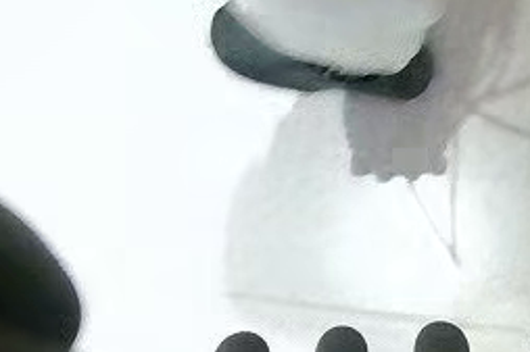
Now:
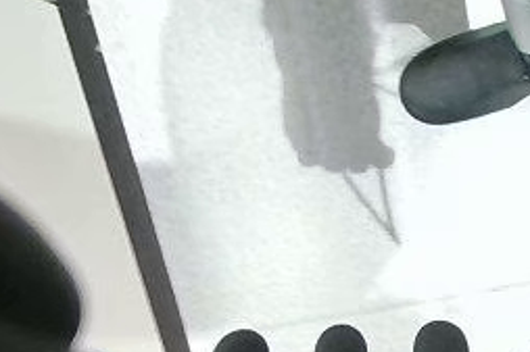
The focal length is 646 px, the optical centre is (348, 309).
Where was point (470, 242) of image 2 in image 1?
[146, 238]
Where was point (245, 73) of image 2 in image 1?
out of view
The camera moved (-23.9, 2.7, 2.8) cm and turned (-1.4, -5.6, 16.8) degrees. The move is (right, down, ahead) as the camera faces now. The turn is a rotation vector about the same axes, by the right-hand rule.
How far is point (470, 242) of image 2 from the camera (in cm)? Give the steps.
Match in image 1: (146, 238)
Lens distortion: small
Without the rotation = (146, 238) rotated by (1.4, 5.6, -16.8) degrees = (199, 275)
Shift in x = 199 − 470 = -271 px
Pixels from centre = 199 − 348 = -149 px
Depth = (focal length × move right − pixels from centre × move ahead) / shift = (646 × (-23.9) − (-149) × 2.8) / (-271) = (-15439.4 − (-417.2)) / (-271) = -15022.2 / (-271) = 55.4 cm
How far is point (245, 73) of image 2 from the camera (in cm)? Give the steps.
Match in image 1: out of view, so can't triangulate
Depth by eye ≈ 55.4 cm
